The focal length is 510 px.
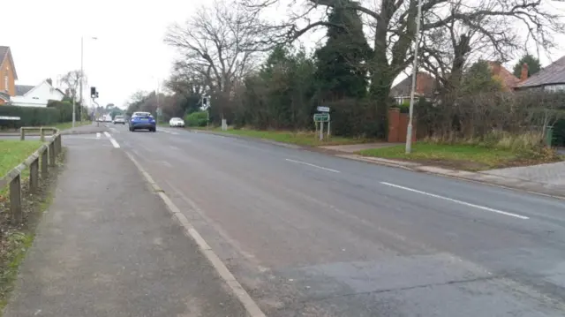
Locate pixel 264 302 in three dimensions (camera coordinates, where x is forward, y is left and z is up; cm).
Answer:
(464, 17, -131)

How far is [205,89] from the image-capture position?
247ft

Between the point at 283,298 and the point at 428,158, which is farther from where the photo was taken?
the point at 428,158

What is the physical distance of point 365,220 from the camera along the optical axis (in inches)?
330

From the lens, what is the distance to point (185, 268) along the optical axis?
5.52m

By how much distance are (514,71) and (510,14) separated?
44.5m

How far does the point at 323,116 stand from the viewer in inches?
1192

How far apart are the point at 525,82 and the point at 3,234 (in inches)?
1912

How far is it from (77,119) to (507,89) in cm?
5811

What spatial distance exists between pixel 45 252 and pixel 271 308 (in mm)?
3028

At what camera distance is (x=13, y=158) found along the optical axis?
13578mm

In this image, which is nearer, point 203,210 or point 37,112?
point 203,210

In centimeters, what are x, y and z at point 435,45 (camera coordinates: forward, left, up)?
(2659, -801, 591)

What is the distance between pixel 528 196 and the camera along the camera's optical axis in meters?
12.6

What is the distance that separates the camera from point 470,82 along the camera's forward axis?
26016 millimetres

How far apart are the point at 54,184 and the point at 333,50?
24311 mm

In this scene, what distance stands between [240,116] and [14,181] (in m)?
45.0

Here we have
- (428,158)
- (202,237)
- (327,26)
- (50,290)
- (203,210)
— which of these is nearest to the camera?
(50,290)

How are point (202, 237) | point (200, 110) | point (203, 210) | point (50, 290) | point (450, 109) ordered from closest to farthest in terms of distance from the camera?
point (50, 290), point (202, 237), point (203, 210), point (450, 109), point (200, 110)

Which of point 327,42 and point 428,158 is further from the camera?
point 327,42

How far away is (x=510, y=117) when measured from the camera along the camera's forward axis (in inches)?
895

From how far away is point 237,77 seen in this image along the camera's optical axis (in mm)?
64312

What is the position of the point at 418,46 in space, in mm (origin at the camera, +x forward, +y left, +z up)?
(22969, -6120, 5064)
